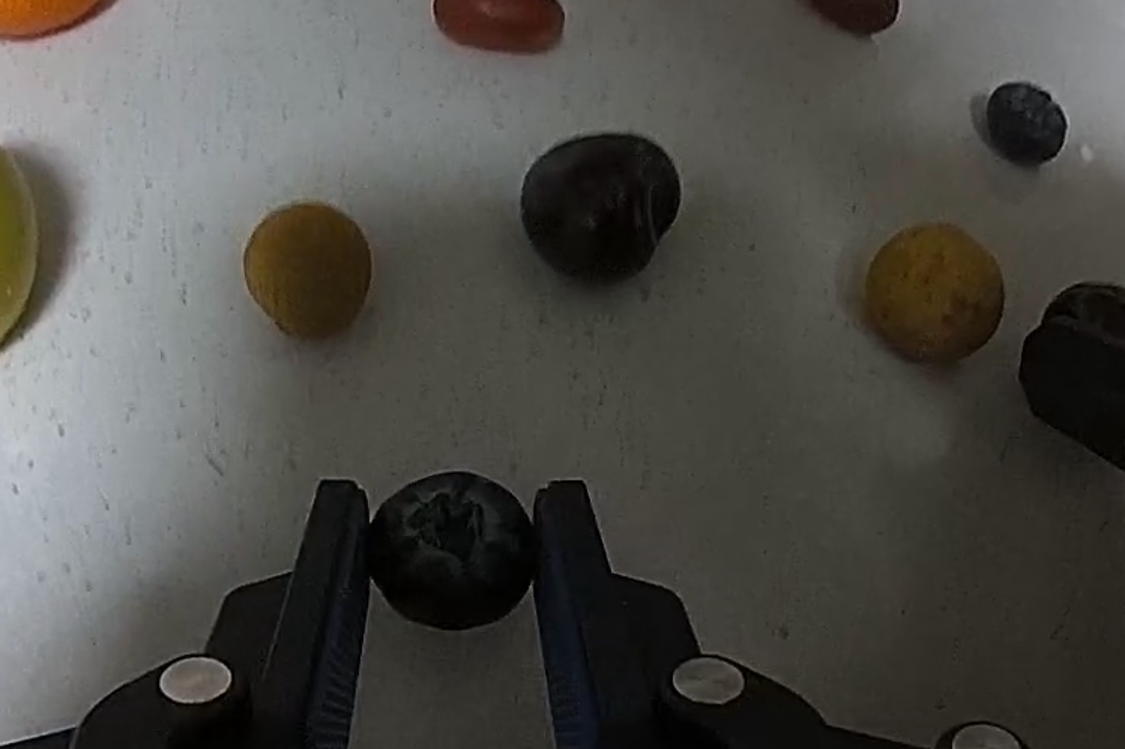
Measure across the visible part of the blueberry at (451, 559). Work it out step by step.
Actual size ≈ 2.1 cm
Edge pixels: (451, 472), (451, 631)
Size in the image = 631 − 472 = 159 px
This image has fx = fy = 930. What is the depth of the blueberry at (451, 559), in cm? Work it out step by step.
Depth = focal length × actual size ÷ size in the image = 930 × 2.1 ÷ 159 = 12.3 cm
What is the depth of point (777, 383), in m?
0.160
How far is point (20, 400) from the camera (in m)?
0.154
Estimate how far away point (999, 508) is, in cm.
14.4
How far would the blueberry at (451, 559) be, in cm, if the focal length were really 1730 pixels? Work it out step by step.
Depth = focal length × actual size ÷ size in the image = 1730 × 2.1 ÷ 159 = 22.8 cm
